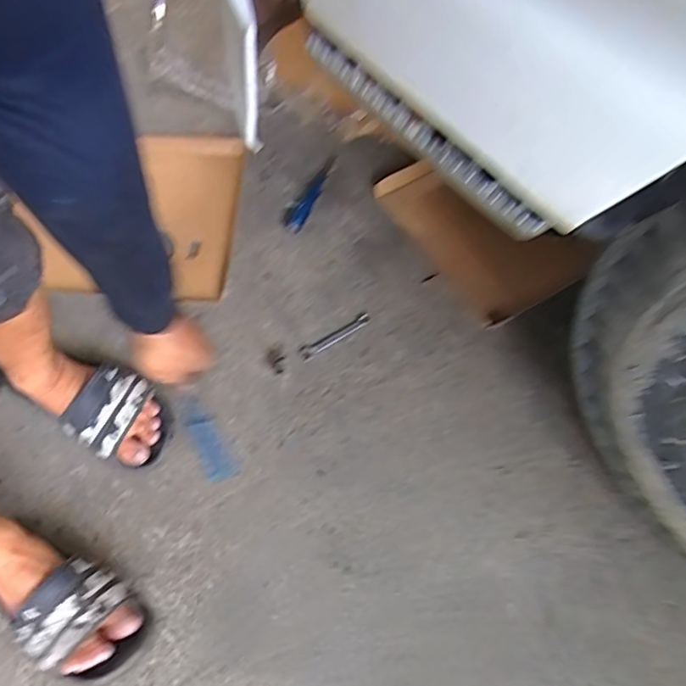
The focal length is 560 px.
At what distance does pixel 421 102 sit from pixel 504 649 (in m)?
0.655

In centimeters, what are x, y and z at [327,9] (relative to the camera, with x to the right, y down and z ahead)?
(-1.5, -33.4, 56.0)

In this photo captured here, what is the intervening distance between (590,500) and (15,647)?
0.771 m

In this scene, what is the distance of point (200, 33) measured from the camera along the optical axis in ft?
4.397

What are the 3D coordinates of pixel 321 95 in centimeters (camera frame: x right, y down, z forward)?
(-4.0, -46.6, 105.5)

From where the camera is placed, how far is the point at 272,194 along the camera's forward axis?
1020 mm

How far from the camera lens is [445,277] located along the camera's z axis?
0.957 meters

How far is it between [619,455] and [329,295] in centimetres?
47.5

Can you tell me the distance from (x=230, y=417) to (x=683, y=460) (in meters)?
0.589

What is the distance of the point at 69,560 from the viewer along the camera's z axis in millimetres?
682

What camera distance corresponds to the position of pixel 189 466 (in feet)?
2.628

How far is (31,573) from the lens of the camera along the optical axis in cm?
65.6

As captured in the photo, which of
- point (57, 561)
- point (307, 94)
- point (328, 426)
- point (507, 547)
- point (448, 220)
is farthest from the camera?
point (307, 94)

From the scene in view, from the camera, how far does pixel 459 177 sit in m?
0.571

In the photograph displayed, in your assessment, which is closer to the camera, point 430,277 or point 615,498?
point 615,498

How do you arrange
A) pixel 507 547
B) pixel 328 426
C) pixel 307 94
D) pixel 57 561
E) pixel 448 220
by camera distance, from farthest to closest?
pixel 307 94, pixel 448 220, pixel 328 426, pixel 507 547, pixel 57 561

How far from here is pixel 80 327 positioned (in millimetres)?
878

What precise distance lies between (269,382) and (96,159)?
0.528m

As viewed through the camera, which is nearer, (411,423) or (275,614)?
(275,614)

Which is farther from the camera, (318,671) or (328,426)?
(328,426)

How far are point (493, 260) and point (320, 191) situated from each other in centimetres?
34.5

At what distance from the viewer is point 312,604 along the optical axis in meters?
0.738

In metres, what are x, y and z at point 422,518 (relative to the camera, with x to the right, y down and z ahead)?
(0.109, 0.241, 0.780)
